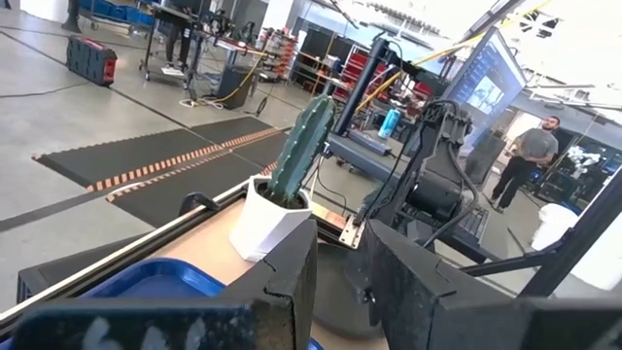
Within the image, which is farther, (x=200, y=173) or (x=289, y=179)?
(x=200, y=173)

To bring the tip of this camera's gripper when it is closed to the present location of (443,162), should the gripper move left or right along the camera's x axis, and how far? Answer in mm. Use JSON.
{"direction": "right", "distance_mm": 195}

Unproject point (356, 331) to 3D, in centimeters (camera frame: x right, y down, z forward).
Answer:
(8.1, 29.2, 59.9)

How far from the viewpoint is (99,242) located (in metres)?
1.68

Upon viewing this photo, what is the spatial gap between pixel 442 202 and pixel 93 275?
1.794ft

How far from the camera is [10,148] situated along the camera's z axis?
210.0 centimetres

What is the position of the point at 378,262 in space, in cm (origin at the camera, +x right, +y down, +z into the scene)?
(1.9, 2.5, 9.3)

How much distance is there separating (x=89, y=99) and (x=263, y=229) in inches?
141.51

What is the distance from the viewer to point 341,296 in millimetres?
674

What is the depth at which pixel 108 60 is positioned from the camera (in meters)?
3.61

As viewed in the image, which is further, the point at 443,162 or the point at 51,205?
the point at 51,205

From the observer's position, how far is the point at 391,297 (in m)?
0.08

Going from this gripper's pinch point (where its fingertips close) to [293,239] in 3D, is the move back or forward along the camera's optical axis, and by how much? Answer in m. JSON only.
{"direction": "back", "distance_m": 0.024}

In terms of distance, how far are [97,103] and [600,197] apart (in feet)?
12.94

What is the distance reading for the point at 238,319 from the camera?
35 millimetres

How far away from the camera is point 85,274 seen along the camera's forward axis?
0.48m

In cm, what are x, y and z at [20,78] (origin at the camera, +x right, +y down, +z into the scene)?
(-292.1, -99.6, 310.8)

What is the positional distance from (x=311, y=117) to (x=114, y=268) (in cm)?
42.6

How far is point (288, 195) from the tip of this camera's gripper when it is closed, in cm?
54.9

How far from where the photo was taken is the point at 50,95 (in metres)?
3.00

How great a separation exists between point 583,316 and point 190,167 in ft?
9.80

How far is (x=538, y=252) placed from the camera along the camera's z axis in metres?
0.71

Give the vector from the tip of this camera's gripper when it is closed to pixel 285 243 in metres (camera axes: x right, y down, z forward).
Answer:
(-0.018, -0.002, -0.026)

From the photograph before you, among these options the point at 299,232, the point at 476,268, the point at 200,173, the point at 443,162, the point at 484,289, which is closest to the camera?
the point at 484,289

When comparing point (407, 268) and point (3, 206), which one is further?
point (3, 206)

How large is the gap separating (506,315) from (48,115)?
3.54m

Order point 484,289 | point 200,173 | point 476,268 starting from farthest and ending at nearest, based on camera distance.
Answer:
1. point 200,173
2. point 476,268
3. point 484,289
